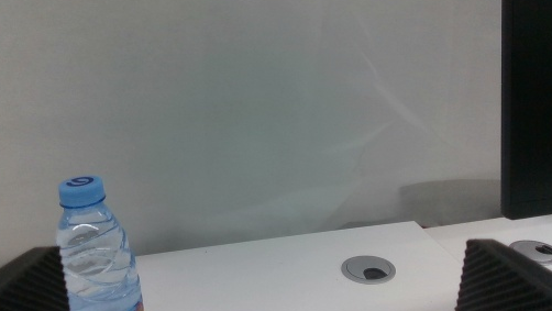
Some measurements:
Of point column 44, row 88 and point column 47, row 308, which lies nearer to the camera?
Point column 47, row 308.
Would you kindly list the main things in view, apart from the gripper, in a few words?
Water bottle, white desk, round grey desk fittings, black panel edge, pale wall or partition
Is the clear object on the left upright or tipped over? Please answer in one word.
Upright
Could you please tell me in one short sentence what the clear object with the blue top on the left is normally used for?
It is normally used for holding drinking water.
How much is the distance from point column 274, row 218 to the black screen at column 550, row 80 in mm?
355 mm.
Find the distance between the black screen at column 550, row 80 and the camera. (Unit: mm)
429 mm.
